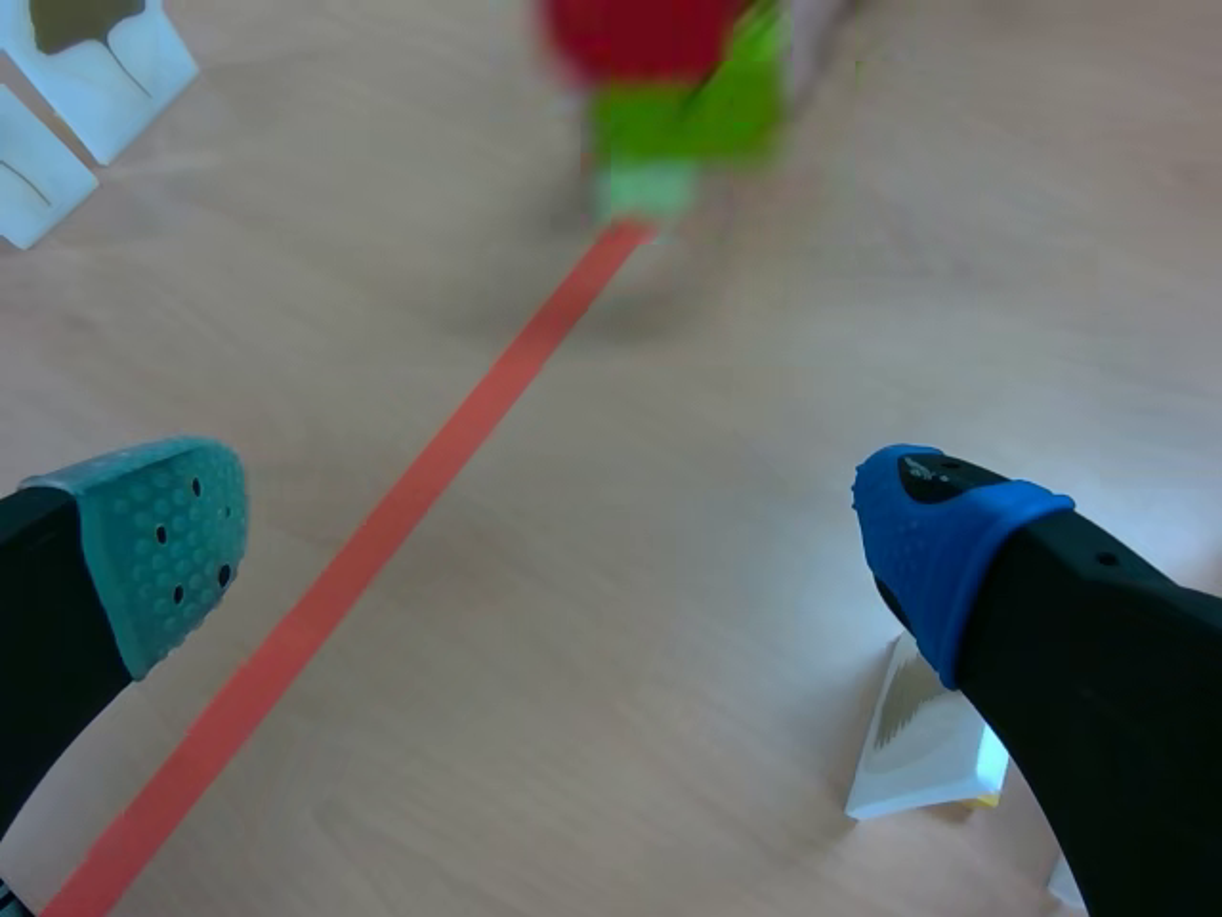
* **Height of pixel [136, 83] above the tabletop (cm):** 1.9
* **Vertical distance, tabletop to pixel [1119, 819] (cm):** 20.2
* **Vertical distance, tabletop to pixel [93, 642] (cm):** 19.9
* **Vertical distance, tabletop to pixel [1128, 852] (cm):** 20.1
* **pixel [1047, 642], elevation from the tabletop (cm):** 20.0
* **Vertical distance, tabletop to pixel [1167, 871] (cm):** 20.5
